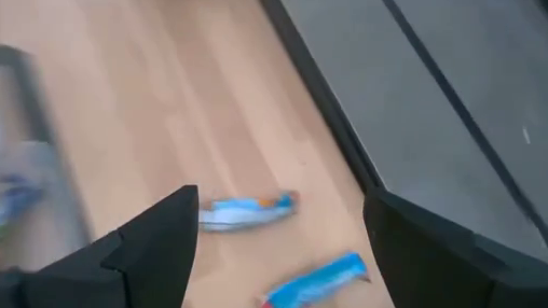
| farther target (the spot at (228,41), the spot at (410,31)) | the spot at (410,31) |
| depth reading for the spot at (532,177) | 6 ft |
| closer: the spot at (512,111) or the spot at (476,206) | the spot at (476,206) |
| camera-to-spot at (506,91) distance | 7 ft |
